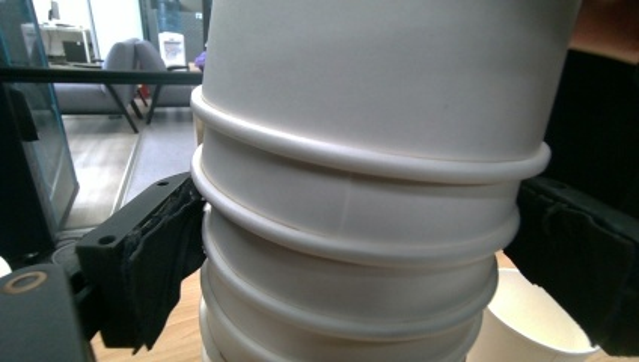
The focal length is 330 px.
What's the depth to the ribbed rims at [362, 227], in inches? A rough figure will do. roughly 2 in
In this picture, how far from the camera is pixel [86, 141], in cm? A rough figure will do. roughly 264 cm
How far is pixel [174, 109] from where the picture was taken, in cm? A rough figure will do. roughly 384 cm
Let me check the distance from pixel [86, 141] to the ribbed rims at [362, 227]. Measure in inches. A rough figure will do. roughly 127 in
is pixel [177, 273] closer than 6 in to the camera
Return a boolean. true
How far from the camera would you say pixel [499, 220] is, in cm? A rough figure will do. roughly 7 cm
